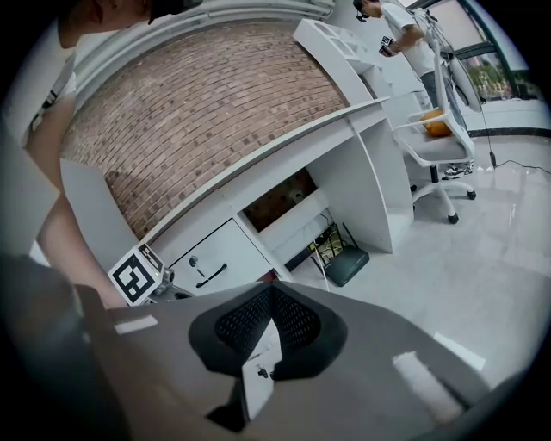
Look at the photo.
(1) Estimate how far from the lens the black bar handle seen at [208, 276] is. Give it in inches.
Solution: 12.6
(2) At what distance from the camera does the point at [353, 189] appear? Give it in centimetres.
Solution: 57.0
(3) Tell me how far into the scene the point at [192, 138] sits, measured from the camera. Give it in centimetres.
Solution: 68.9
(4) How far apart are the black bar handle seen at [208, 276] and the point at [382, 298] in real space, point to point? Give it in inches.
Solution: 27.9
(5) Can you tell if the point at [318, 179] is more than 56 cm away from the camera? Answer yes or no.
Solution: yes
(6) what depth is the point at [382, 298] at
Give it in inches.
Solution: 17.0
